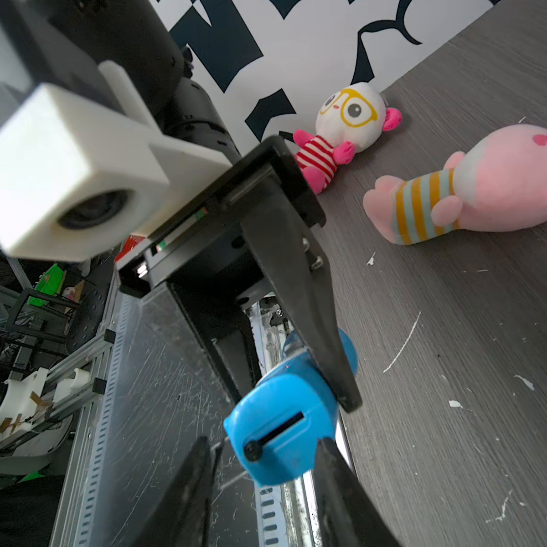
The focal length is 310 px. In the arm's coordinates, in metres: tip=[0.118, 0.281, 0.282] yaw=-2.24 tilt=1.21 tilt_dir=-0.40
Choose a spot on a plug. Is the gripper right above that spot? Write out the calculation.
Plug: pixel (280, 431)
Going straight down, the gripper lands at: (284, 454)
Error right in the image ≈ -0.001 m
Error up in the image ≈ 0.006 m
Image right, in the arm's axes = (cos(yaw), sin(yaw)) = (cos(-2.24), sin(-2.24)) = (-0.620, -0.784)
Image up, in the arm's axes = (-sin(yaw), cos(yaw)) = (0.784, -0.620)
Move = error right × image right + error up × image up = -0.001 × (-0.620, -0.784) + 0.006 × (0.784, -0.620) = (0.005, -0.003) m
Goal = tip + move = (0.118, 0.281) + (0.005, -0.003) = (0.123, 0.278) m
Distance to move = √(0.005² + (-0.003)²) = 0.006 m
Lined up (within 0.02 m)? 0.006 < 0.02, so yes
